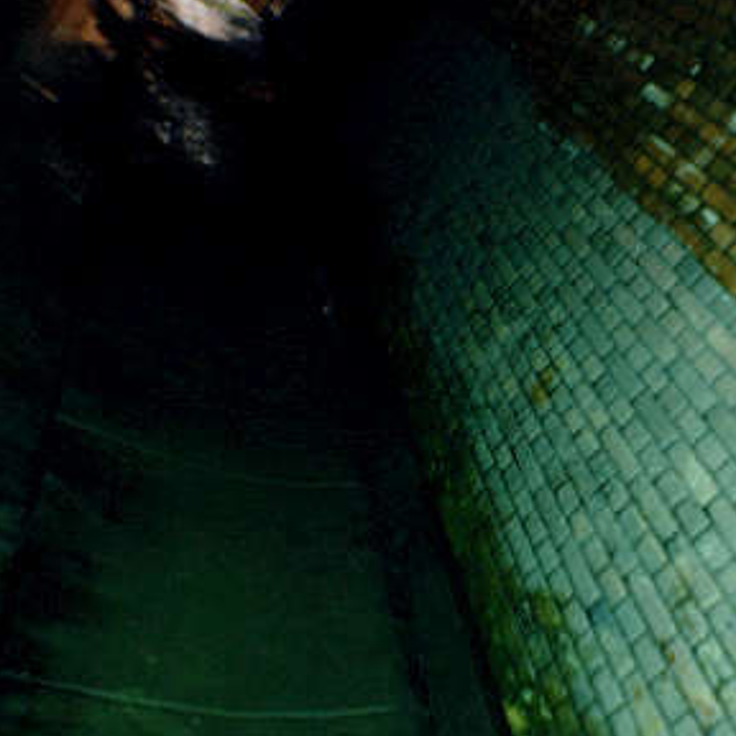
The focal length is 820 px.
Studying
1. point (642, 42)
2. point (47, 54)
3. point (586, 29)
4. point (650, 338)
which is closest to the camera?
point (650, 338)

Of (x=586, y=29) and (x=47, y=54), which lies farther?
(x=47, y=54)

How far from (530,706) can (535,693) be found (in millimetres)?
47

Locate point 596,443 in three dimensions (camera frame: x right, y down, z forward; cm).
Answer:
(91, 30, 311)

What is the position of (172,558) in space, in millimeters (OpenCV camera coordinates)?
(-707, 735, 3214)

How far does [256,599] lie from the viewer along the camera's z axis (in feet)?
10.5

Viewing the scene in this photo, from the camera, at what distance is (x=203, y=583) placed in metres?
3.18

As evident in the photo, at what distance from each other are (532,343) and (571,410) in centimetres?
54

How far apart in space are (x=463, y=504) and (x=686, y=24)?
8.42 ft

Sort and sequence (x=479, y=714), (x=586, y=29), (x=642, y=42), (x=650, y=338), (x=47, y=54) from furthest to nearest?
(x=47, y=54) > (x=586, y=29) > (x=642, y=42) > (x=650, y=338) > (x=479, y=714)

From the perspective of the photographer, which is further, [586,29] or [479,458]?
[586,29]

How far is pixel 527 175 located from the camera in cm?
459

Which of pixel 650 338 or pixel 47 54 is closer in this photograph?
pixel 650 338

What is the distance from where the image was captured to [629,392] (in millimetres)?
3098

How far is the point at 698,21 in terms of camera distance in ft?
12.7

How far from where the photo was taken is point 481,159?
5141mm

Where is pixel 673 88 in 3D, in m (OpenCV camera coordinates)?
(1.47, -1.32, 3.82)

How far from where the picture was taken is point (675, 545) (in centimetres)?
256

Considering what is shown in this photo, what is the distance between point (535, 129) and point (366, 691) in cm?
330

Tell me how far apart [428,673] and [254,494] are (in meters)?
1.16

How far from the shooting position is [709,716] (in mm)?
2164

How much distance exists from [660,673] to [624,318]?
5.01 ft

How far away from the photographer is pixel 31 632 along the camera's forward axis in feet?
8.63
